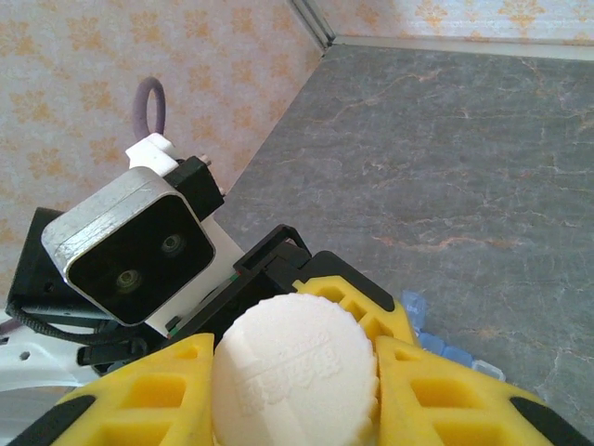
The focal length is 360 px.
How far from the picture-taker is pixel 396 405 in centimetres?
6.1

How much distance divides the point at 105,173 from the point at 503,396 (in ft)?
2.406

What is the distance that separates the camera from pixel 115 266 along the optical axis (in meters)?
0.114

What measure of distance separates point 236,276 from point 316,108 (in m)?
0.592

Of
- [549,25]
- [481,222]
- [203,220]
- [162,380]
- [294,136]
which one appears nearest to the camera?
[162,380]

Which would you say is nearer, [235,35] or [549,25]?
[549,25]

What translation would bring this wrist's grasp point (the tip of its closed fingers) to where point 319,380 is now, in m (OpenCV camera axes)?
(0.004, 0.000, -0.015)

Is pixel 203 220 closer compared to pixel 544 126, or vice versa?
pixel 203 220

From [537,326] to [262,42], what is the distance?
2.275 ft

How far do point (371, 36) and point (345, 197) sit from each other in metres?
0.369

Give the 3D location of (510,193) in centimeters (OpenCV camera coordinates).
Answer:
(24.6, -3.1, 42.1)

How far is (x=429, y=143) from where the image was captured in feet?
1.698

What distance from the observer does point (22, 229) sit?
2.041 ft

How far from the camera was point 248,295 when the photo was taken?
15.7cm

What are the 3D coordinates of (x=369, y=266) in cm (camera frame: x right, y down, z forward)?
(9.3, 6.2, 48.9)

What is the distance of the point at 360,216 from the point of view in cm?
53.2

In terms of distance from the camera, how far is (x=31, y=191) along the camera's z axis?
1.997 ft

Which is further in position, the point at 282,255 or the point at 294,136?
the point at 294,136

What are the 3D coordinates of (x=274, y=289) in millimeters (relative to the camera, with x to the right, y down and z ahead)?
(-12, 30, 159)

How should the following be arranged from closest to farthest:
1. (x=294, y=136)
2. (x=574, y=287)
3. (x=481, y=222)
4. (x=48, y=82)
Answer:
(x=574, y=287) < (x=481, y=222) < (x=48, y=82) < (x=294, y=136)

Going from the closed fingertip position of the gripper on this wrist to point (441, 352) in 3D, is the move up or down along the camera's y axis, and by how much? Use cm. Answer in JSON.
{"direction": "down", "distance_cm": 10.1}

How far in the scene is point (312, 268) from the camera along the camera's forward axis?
0.492 ft

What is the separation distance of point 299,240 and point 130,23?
61.1cm

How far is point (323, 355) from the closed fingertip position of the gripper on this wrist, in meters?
0.014

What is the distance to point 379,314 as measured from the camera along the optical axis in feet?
0.430

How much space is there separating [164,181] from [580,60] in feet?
1.761

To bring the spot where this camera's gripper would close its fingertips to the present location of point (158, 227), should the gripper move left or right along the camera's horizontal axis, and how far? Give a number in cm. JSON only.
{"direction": "left", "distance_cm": 4.7}
